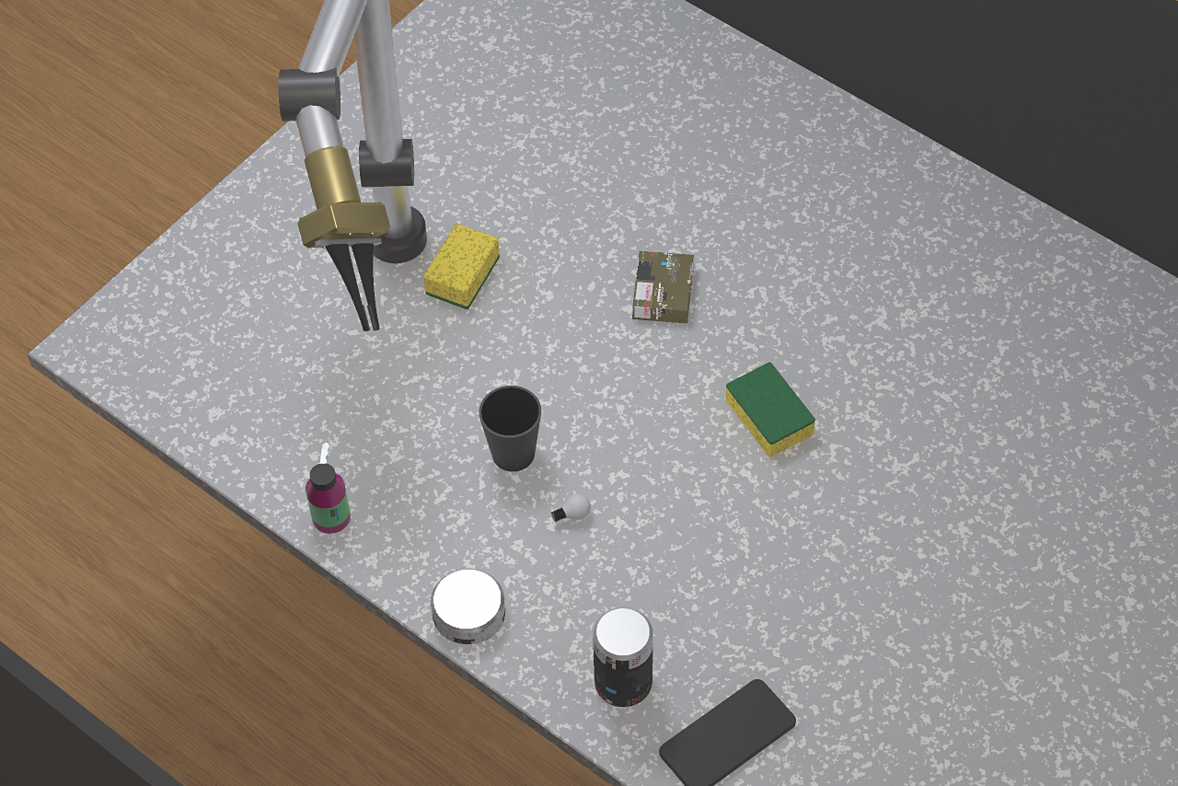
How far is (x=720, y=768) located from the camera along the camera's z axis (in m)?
2.594

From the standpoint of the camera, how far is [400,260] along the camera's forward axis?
2994 millimetres

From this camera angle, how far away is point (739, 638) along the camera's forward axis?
8.836 feet

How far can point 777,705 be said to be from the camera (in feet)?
8.647

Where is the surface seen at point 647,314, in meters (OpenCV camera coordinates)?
(0.073, -0.099, 2.935)

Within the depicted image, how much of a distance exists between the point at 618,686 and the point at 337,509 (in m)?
0.404

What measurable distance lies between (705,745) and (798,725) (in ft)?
0.359

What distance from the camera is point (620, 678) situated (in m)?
2.584

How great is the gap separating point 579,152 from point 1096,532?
2.787ft

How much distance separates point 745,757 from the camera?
2.601m

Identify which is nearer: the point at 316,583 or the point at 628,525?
the point at 628,525

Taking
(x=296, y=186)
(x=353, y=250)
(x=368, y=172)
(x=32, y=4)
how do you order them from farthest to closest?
1. (x=32, y=4)
2. (x=296, y=186)
3. (x=368, y=172)
4. (x=353, y=250)

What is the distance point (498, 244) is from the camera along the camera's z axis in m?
2.981

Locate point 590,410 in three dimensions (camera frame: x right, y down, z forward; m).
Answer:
(0.002, 0.021, 2.872)

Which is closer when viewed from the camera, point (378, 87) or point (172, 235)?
point (378, 87)

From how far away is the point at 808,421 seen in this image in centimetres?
281.7

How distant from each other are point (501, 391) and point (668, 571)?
291 mm
